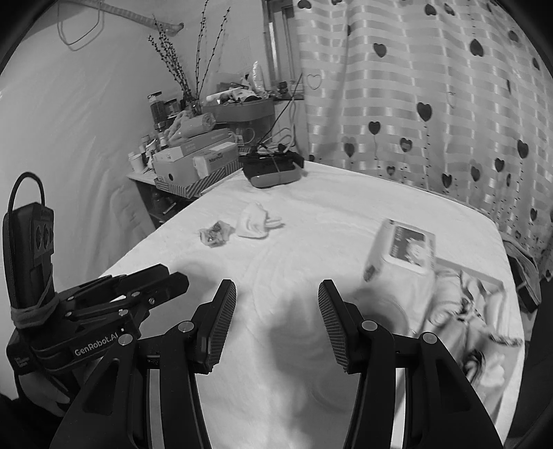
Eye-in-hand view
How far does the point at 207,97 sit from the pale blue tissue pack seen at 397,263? Measured point to point, the pale blue tissue pack seen at 397,263 and the point at 207,97 are 35.1 in apart.
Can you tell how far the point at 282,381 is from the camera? The depth of the point at 282,381 is 7.4 in.
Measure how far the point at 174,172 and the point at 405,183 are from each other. Between the point at 174,172 and the point at 405,183, the distance is 30.0 in.
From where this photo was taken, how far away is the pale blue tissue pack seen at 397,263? From the viewpoint of this photo, the pale blue tissue pack seen at 397,263 is 8.4 in away.
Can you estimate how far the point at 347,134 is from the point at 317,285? The point at 347,134 lies at a distance from the point at 317,285 of about 21.5 in.
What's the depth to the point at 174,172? Seen from the camera, the point at 174,172 lies at a depth of 22.3 in.
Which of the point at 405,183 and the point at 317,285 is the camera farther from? Measured from the camera, the farther of the point at 405,183 and the point at 317,285 is the point at 405,183.
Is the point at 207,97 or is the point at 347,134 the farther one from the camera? Between the point at 207,97 and the point at 347,134, the object deeper in the scene is the point at 207,97.
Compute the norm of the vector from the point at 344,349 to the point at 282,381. The vector from the point at 344,349 to the point at 282,381 has a length of 6.7 in.
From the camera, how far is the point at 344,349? The camera is separated from the point at 344,349 by 2.7 in.
